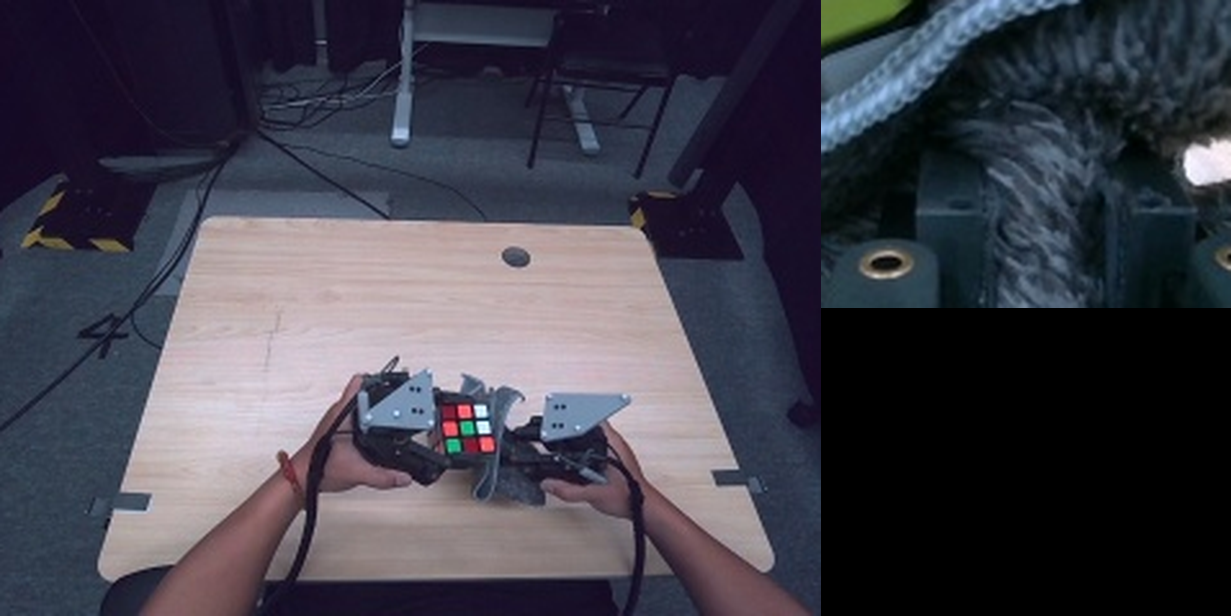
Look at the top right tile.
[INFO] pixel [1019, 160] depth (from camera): 8.6 centimetres
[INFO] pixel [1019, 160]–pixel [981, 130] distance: 0.7 centimetres
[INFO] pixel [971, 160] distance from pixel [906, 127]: 1.1 centimetres
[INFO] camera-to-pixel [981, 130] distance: 8.8 centimetres
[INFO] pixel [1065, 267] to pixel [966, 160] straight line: 1.9 centimetres
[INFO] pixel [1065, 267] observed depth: 8.1 centimetres
